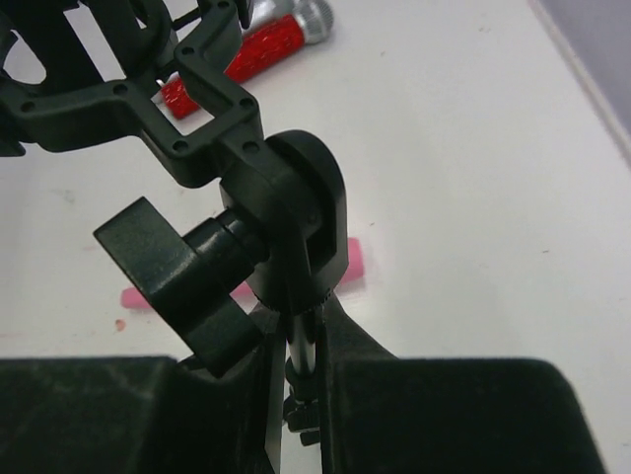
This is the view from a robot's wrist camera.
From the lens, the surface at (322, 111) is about 0.455 m away.
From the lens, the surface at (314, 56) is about 0.486 m away.
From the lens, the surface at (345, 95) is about 0.460 m away.
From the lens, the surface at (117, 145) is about 0.465 m away.
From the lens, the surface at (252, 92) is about 0.474 m away.
